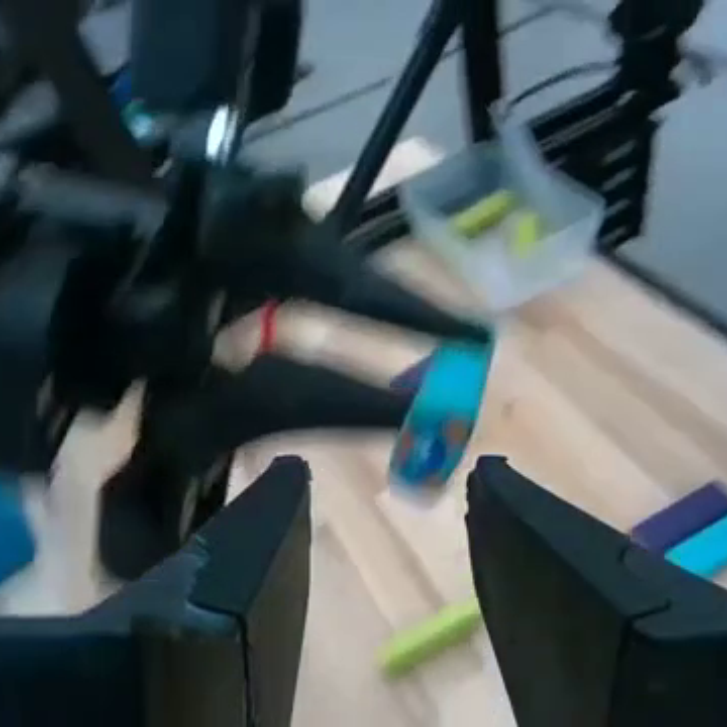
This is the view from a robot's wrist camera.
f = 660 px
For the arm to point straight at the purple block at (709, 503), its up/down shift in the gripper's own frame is 18.1cm down.
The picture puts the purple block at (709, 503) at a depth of 44.2cm.
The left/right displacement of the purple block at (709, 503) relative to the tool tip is 24.7cm to the right.
